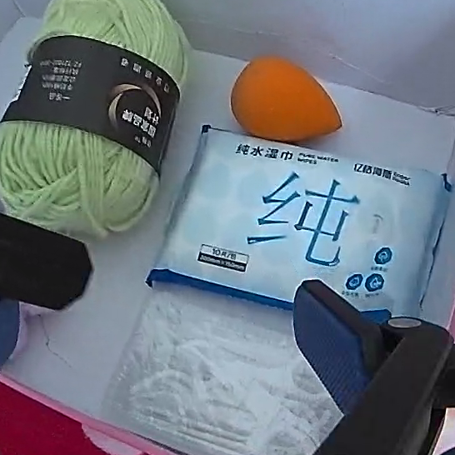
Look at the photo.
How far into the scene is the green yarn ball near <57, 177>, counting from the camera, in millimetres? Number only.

258

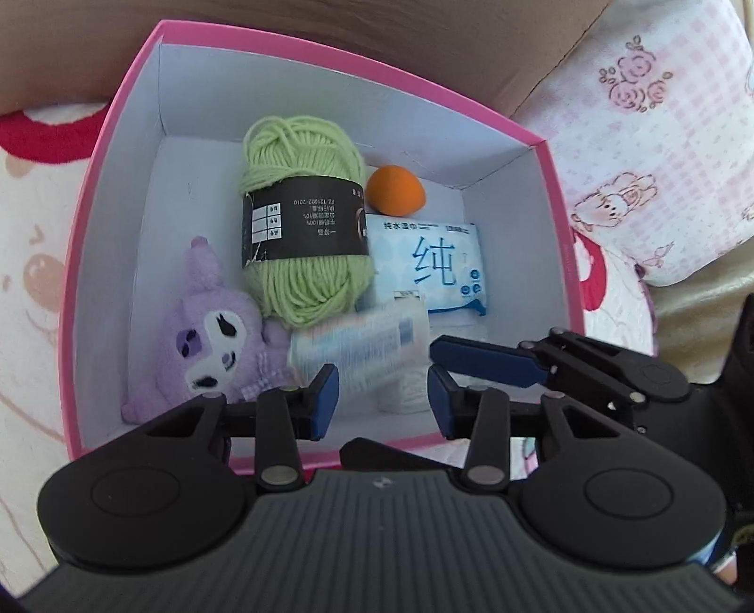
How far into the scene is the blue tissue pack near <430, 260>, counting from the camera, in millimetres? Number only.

273

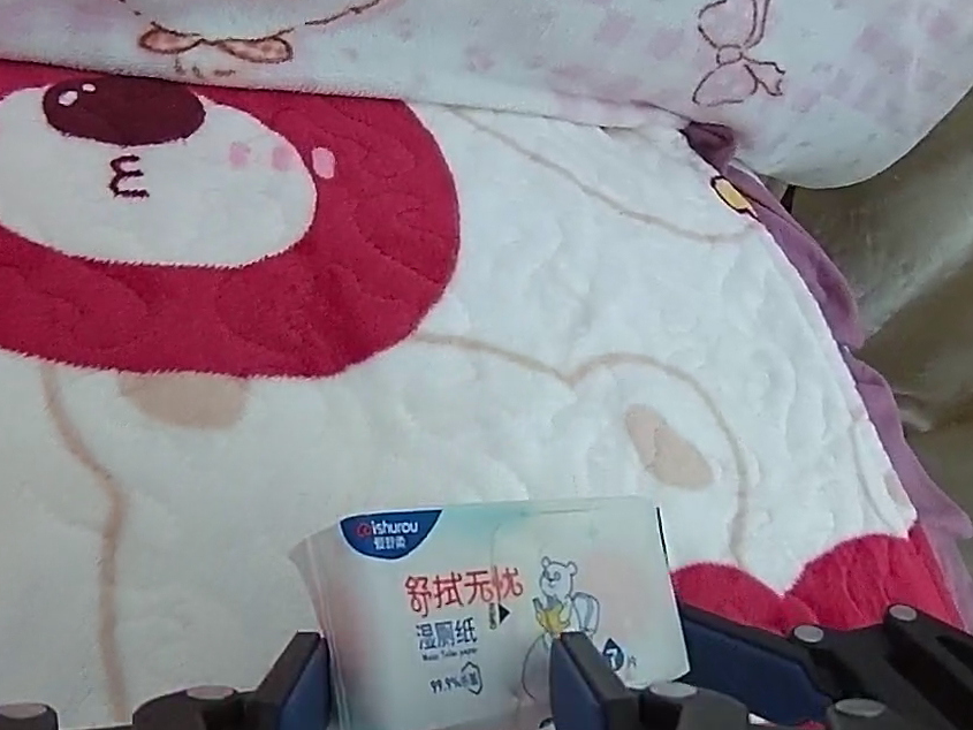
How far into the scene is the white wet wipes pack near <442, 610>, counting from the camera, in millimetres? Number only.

152

